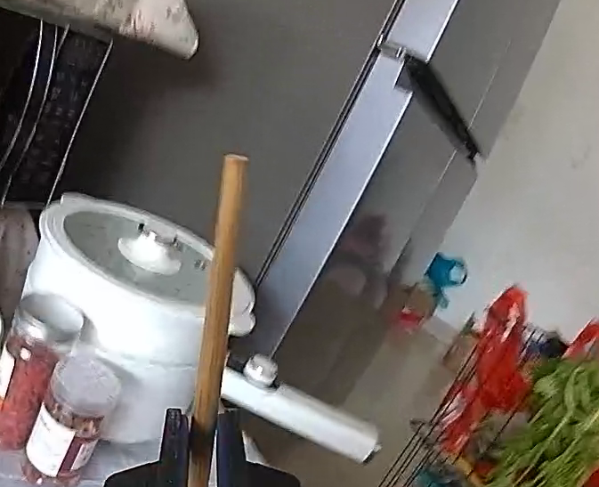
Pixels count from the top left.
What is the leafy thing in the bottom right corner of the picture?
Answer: It is a bunch of green leafy vegetables.
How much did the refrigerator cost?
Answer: Can't tell from the photo.
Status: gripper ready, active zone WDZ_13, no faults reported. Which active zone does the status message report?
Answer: The active zone is WDZ_13.
Which is closer: the wooden chopstick at (218, 324), the white pot at (136, 307)?
Answer: the wooden chopstick
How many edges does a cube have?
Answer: A cube has twelve edges.
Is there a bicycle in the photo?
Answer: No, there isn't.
